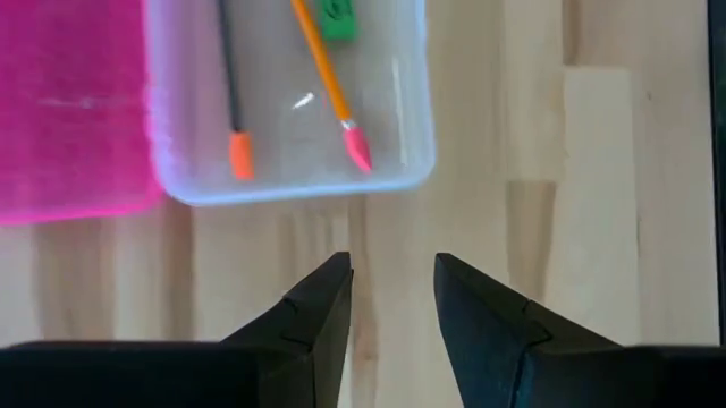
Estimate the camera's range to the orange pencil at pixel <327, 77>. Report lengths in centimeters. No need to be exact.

Looks like 20cm.

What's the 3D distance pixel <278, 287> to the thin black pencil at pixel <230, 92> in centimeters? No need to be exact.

About 11cm apart.

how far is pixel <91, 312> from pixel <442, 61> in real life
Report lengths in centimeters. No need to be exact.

I get 25cm.

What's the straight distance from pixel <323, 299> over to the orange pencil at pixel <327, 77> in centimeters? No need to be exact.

It's about 16cm.

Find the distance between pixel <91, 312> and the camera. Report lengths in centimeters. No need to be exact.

That's 20cm.

